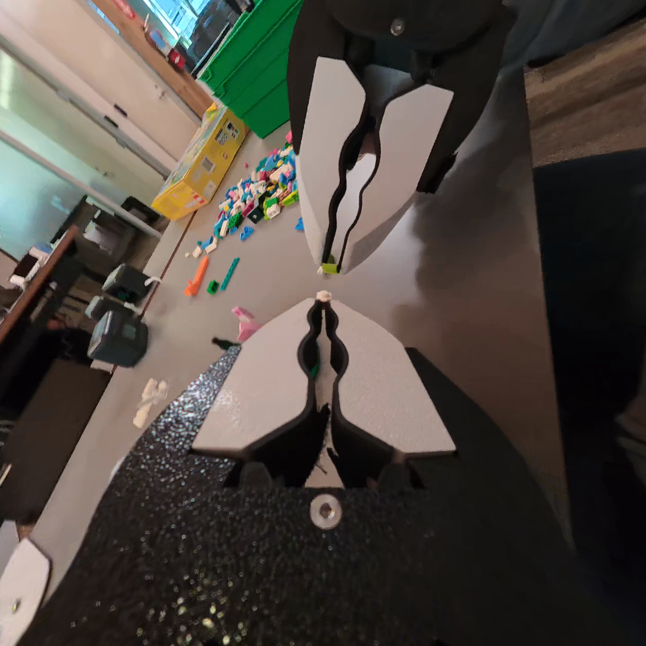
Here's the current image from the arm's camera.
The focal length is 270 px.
Can you tell if the spot at column 65, row 614 is more than 0.03 m away from the camera?
A: No
B: Yes
B

Which is farther from the spot the photo was taken from, the spot at column 5, row 19 or the teal bar at column 230, row 274?
A: the teal bar at column 230, row 274
B: the spot at column 5, row 19
B

How much is the distance from the yellow box at column 201, row 168 to the teal bar at column 230, row 274?
A: 0.349 m
B: 0.524 m
A

What depth does the camera see the grey table at column 384, row 307 at?
A: 0.094 m
B: 0.184 m
B

Can you tell how far the yellow box at column 201, row 168 is from the camera?
A: 0.552 m
B: 0.253 m
A

Measure the straight-line distance from the grey table at column 384, row 307 to the spot at column 460, row 73.
A: 1.103 m
B: 0.250 m
C: 0.119 m
D: 0.525 m
C

